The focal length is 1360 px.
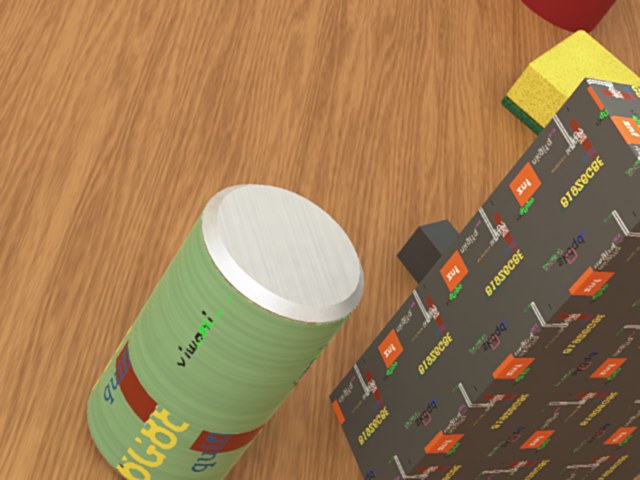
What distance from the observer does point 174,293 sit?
49.3 cm

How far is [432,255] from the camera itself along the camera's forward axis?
710mm

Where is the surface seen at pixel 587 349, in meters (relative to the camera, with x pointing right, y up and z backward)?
(0.108, -0.044, -0.547)

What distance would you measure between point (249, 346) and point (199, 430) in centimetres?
5.1

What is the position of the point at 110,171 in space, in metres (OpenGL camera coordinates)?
(-0.102, 0.033, -0.663)

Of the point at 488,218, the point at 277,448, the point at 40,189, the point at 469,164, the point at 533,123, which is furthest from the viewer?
the point at 533,123

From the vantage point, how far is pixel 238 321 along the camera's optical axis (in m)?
0.476

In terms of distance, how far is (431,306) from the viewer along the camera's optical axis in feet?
1.876

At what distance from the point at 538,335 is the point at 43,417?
0.199 metres

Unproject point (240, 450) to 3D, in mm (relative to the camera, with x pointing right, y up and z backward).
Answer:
(-31, -83, -537)

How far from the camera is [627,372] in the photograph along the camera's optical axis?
578mm

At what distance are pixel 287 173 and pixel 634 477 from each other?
239 millimetres

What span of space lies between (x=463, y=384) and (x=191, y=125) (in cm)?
24.0

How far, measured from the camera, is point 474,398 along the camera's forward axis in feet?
1.795

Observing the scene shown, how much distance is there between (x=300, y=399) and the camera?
620 millimetres

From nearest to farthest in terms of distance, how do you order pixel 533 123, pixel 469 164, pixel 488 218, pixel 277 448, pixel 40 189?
pixel 488 218 → pixel 277 448 → pixel 40 189 → pixel 469 164 → pixel 533 123

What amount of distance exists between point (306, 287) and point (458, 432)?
0.401 feet

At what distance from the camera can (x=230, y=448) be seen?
1.731 feet

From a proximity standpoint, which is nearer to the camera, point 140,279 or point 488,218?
point 488,218

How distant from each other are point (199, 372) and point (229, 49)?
13.02 inches

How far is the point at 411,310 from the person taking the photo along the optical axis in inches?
22.94

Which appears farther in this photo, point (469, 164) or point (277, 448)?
point (469, 164)

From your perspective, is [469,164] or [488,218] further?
[469,164]
